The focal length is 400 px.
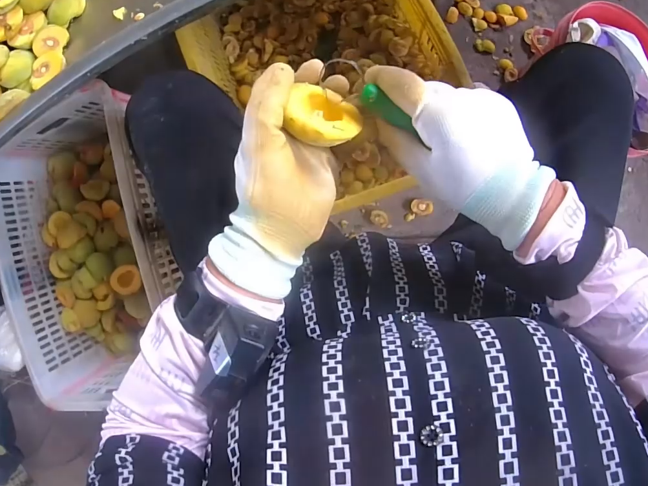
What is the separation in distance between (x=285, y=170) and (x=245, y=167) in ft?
0.08

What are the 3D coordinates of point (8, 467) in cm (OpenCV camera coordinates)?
(-67.6, 47.7, 54.7)

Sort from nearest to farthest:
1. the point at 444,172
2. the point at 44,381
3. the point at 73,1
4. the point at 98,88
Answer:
the point at 444,172 < the point at 73,1 < the point at 98,88 < the point at 44,381

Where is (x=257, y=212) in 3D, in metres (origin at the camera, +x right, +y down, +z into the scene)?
(-0.040, -0.018, 0.238)

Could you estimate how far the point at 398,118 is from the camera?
25.0 cm

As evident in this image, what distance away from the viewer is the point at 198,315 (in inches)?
9.81

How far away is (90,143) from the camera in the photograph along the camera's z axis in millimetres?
685

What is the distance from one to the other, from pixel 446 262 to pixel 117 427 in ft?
1.01

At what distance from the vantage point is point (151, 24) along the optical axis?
33.4 centimetres

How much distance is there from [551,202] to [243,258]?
199 millimetres

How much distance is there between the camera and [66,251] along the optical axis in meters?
0.68

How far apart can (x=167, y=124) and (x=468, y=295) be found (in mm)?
309

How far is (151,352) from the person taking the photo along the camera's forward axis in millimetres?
255

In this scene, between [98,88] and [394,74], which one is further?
[98,88]

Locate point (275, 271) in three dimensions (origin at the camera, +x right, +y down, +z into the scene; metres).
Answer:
(-0.032, 0.019, 0.263)

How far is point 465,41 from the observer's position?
72.8 cm

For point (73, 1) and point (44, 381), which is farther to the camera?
point (44, 381)

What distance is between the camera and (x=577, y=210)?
0.22m

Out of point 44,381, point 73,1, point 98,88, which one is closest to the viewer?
point 73,1

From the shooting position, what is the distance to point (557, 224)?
0.21 metres

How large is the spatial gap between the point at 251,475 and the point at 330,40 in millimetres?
691

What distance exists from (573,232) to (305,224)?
0.18m
